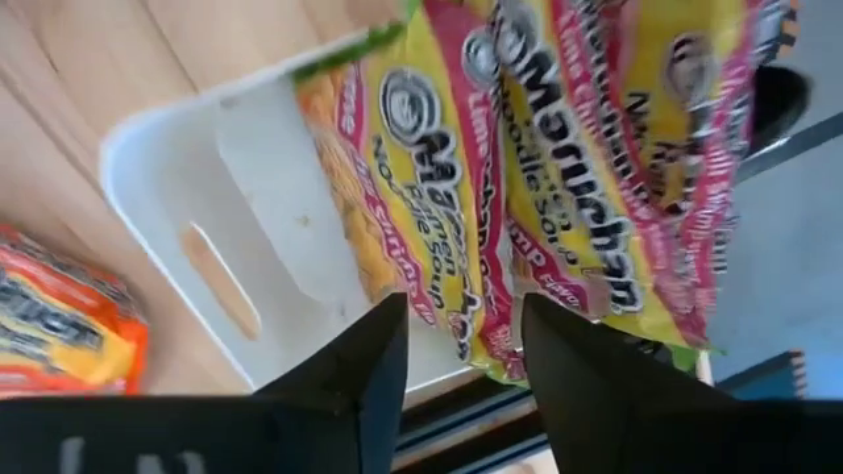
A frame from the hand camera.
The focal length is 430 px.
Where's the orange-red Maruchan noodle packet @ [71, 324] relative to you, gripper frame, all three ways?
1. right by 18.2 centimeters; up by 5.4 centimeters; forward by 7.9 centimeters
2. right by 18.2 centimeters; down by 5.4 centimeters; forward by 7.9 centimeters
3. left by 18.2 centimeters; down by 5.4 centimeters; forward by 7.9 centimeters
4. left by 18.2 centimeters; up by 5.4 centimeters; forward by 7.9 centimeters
3.
